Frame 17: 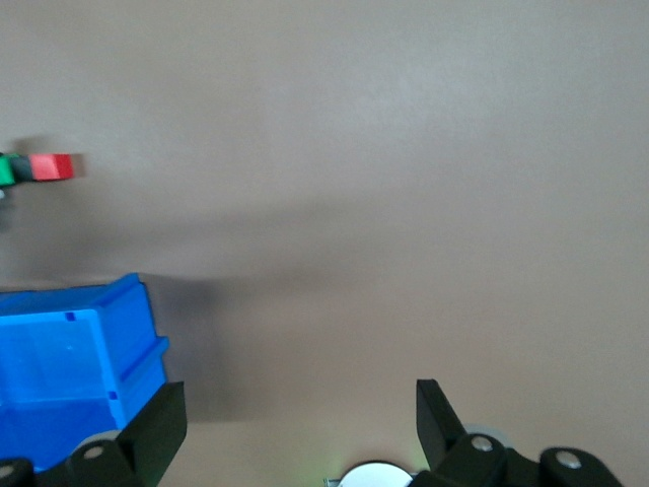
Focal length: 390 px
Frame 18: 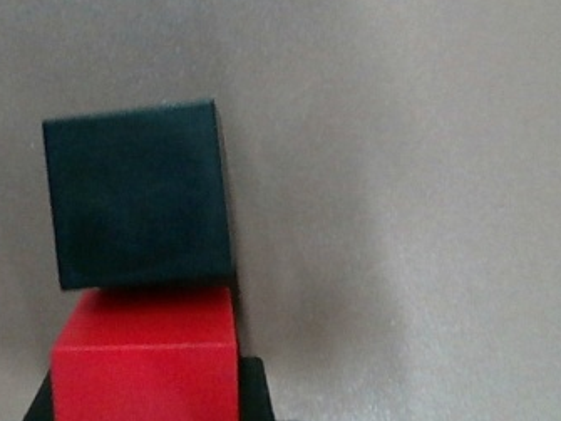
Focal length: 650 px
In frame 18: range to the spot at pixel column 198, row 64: 15.7 centimeters
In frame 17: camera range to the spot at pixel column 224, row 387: 67.4 centimeters
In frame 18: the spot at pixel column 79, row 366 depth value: 11.9 centimeters
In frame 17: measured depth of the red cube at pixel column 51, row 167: 55.9 centimeters
